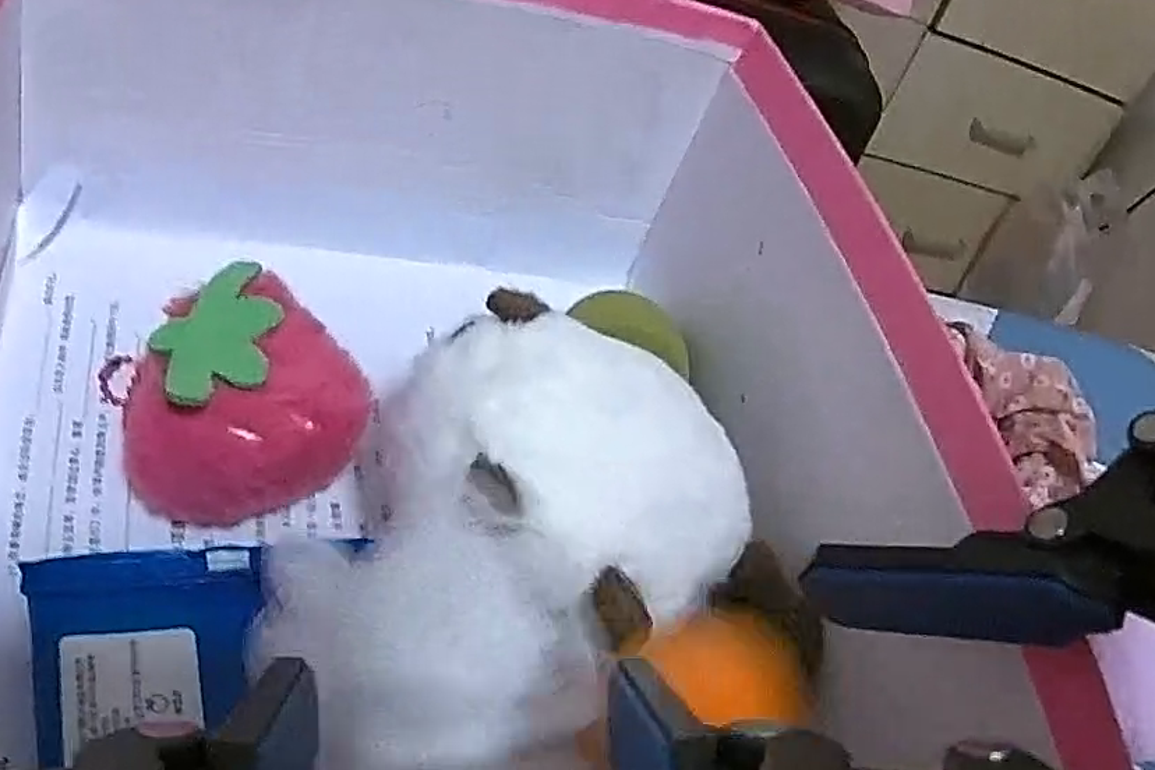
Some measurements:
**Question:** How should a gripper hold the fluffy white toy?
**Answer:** Gently, around its soft body

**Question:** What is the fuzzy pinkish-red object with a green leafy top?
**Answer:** It is a plush strawberry.

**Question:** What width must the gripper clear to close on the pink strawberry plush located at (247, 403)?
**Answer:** 60 mm

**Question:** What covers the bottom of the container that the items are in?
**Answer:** White paper with printed text

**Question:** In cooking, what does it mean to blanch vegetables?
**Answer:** Boil briefly, then cool in ice water

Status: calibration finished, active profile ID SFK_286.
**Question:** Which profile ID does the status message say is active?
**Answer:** The active profile ID is SFK_286.

